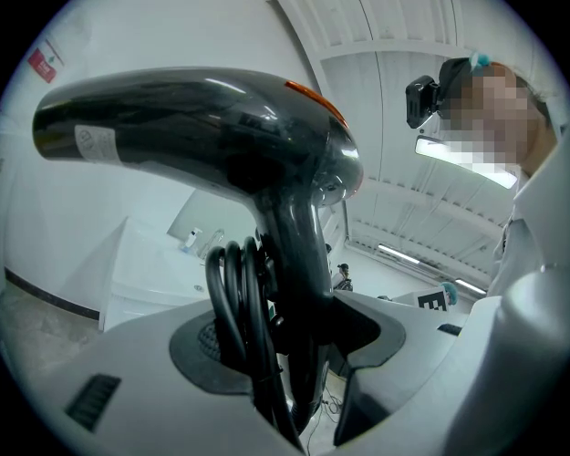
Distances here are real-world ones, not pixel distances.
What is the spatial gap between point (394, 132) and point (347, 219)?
7.608ft

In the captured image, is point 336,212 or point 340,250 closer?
point 336,212

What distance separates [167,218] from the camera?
2.215 feet

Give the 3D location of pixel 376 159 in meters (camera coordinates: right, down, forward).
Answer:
(1.317, -1.000, 1.663)

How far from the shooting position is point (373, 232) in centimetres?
338.8

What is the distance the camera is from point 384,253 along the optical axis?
3.977m

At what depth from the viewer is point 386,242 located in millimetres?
3403

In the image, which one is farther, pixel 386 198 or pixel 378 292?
pixel 378 292

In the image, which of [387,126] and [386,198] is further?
[386,198]

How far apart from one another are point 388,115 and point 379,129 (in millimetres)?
217

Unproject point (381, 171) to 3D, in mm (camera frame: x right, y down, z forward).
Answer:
(1484, -880, 1781)

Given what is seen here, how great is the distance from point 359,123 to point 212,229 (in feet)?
6.689

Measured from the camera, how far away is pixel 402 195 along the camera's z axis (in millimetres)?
1872

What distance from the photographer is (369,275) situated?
3986 millimetres

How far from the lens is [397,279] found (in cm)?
363.0

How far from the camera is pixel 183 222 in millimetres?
887

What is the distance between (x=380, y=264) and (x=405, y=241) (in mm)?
1524

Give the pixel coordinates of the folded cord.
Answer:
(234, 306)
